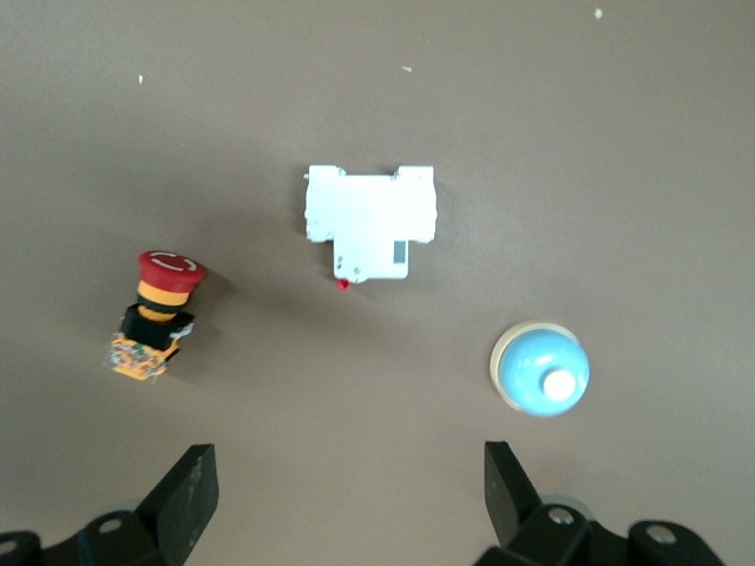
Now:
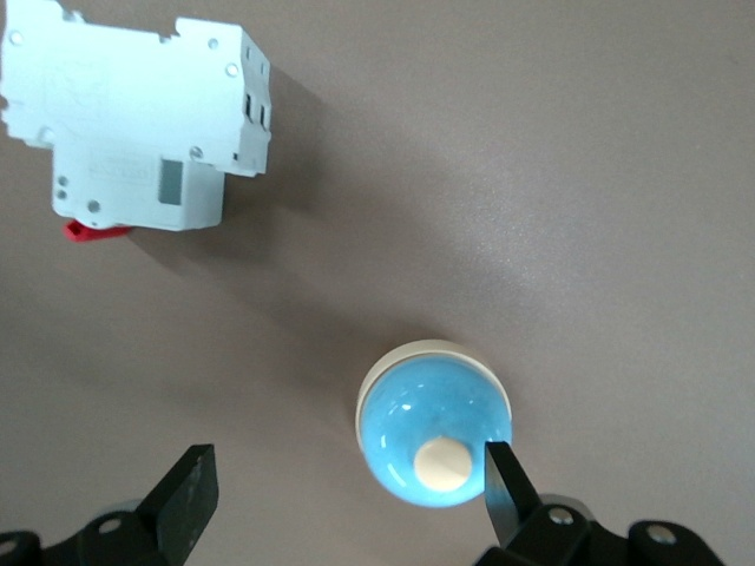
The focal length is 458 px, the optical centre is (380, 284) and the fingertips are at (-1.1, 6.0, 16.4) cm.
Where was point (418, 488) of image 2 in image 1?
[544, 402]
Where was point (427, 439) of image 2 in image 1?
[546, 372]
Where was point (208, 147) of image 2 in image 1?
[419, 232]
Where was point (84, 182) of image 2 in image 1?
[352, 258]
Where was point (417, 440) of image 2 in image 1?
[540, 374]
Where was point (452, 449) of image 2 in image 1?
[562, 376]
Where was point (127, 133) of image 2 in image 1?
[375, 229]
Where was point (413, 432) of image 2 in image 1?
[537, 370]
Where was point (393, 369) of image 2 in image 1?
[514, 339]
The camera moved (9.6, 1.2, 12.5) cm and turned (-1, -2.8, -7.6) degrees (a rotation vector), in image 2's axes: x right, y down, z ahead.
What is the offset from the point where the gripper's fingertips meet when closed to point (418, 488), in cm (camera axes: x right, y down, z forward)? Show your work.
In image 1: (544, 402)
Lens distortion: small
With the camera's turn undone = (544, 402) rotated by (1, 2.8, 7.6) degrees = (552, 418)
Parallax in x = 552 − 418 = 134 px
Pixels from centre = 552 − 380 = 172 px
Depth = (focal length × move right − pixels from centre × move ahead) ÷ parallax = (458 × 9.6 − 172 × 12.5) ÷ 134 = (4396.8 − 2150) ÷ 134 = 2246.8 ÷ 134 = 16.8 cm
Right of the camera = (x − centre x) × depth ÷ focal length = (418 − 380) × 16.8 ÷ 458 = 1.4 cm
Down from the camera = (y − centre y) × depth ÷ focal length = (488 − 284) × 16.8 ÷ 458 = 7.5 cm
Offset = (right, down, depth) − fingertips = (1.4, 7.5, 16.8) − (-1.1, 6.0, 16.4) = (2.5, 1.5, 0.4) cm
Between the fingers? maybe
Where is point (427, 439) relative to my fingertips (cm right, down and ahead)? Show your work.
In image 1: (546, 372)
Lens distortion: small
With the camera's turn undone = (546, 372) rotated by (1, 2.8, 7.6) degrees = (558, 388)
Parallax in x = 558 − 427 = 131 px
Pixels from centre = 558 − 380 = 178 px
Depth = (focal length × move right − pixels from centre × move ahead) ÷ parallax = (458 × 9.6 − 178 × 12.5) ÷ 131 = (4396.8 − 2225) ÷ 131 = 2171.8 ÷ 131 = 16.6 cm
Right of the camera = (x − centre x) × depth ÷ focal length = (427 − 380) × 16.6 ÷ 458 = 1.7 cm
Down from the camera = (y − centre y) × depth ÷ focal length = (439 − 284) × 16.6 ÷ 458 = 5.6 cm
Offset = (right, down, depth) − fingertips = (1.7, 5.6, 16.6) − (-1.1, 6.0, 16.4) = (2.8, -0.4, 0.2) cm
Between the fingers? maybe
